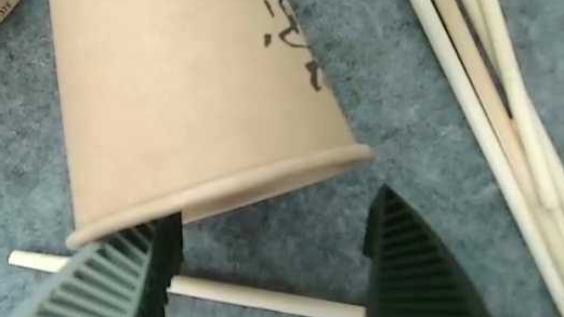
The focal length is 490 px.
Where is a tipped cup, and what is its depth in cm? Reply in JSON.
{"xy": [176, 61], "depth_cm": 9.7}
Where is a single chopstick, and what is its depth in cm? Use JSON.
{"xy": [262, 302], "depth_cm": 16.0}
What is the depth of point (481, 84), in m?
0.170
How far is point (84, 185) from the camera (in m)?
0.103
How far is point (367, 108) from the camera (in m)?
0.168
